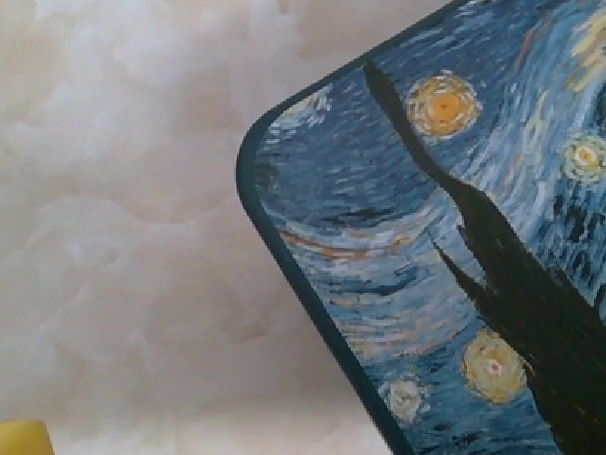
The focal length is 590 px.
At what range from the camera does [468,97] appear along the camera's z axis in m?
0.102

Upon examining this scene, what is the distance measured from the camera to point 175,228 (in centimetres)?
18.5

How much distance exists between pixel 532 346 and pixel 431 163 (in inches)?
1.37

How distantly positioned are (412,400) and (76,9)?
0.179m

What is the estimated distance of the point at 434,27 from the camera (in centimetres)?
10.6

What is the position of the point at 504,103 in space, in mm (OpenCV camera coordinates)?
(36, -22, 101)

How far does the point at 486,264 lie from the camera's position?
0.095 m

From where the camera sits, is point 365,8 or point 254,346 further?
point 365,8

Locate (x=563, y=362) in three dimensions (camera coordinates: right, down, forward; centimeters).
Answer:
(4.2, 2.2, 9.1)

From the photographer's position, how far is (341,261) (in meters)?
0.099

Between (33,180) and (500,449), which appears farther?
(33,180)

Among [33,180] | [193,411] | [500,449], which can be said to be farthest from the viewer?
[33,180]

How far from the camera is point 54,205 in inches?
7.50

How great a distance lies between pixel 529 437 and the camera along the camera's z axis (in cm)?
9.4

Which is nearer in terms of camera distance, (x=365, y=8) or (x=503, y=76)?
(x=503, y=76)

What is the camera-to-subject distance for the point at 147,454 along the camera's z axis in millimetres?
170

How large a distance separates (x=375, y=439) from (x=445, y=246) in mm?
89

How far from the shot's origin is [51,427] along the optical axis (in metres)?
0.175

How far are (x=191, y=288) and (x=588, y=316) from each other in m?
0.119

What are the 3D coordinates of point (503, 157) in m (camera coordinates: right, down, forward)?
(0.035, -0.012, 0.099)

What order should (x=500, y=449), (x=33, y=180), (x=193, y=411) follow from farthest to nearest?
(x=33, y=180) > (x=193, y=411) > (x=500, y=449)

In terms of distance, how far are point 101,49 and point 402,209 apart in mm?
145
